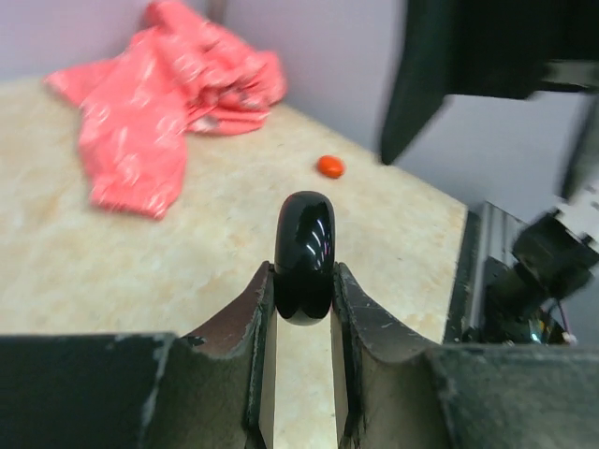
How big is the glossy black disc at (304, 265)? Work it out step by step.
Real size: about 4.6 cm
Edge pixels: (304, 192), (304, 319)
Apparent size = 319 - 192 = 127 px
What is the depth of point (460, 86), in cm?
17.8
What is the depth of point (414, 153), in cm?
78.7
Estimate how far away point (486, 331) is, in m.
0.470
